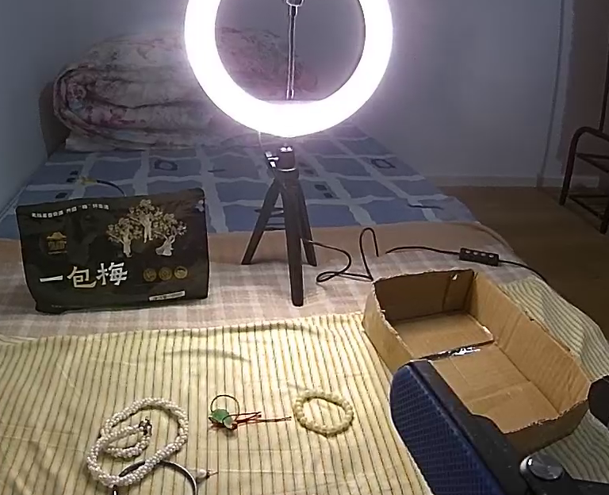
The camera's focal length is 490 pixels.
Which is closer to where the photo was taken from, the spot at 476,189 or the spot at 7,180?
The spot at 7,180 is nearer.
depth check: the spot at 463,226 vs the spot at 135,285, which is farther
The spot at 463,226 is farther.
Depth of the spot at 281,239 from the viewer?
Roughly 814mm from the viewpoint.
